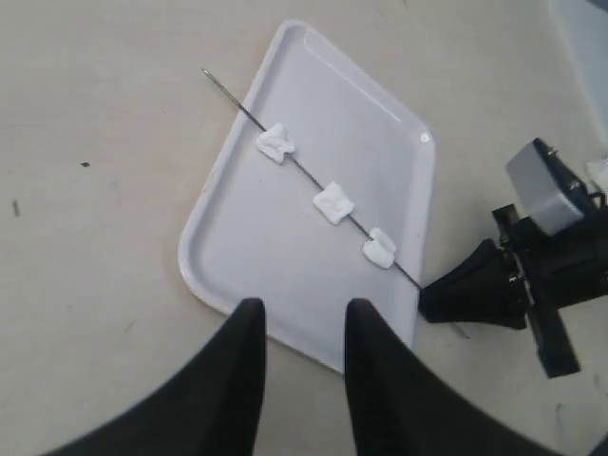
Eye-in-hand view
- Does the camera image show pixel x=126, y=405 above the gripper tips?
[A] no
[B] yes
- [A]
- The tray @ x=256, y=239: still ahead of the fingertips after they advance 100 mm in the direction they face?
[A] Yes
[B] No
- [A]
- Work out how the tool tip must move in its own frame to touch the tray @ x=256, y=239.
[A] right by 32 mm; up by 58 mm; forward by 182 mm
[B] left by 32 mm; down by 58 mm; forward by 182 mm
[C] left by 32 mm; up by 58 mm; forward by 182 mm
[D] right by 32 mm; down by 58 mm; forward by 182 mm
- [B]
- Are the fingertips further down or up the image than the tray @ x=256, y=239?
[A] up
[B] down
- [B]
